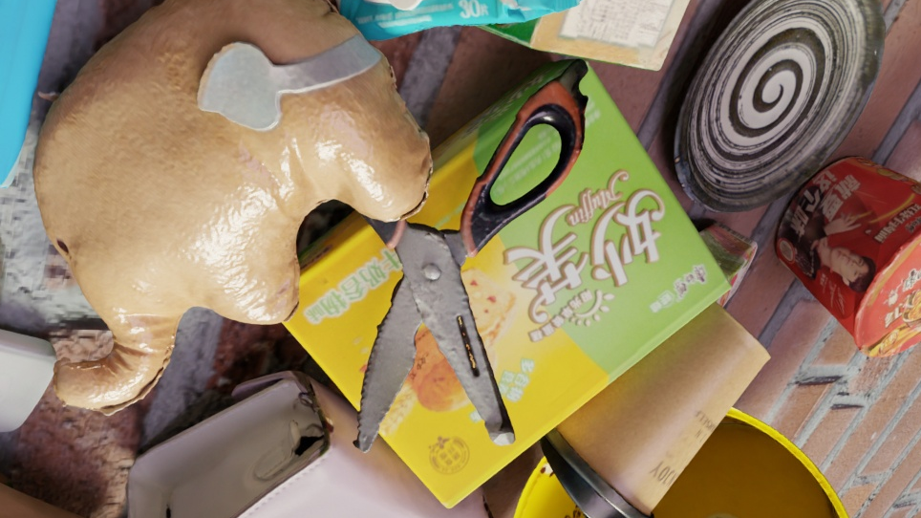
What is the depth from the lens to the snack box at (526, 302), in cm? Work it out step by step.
Opposite edges: (345, 396), (651, 158)
True size parallel to the image plane ≈ 21.8 cm
Apparent size = sqrt((651 - 345)^2 + (396 - 158)^2) = 388 px
Focal length ≈ 880 px
Depth = focal length * true size / apparent size = 880 * 21.8 / 388 = 49.4 cm
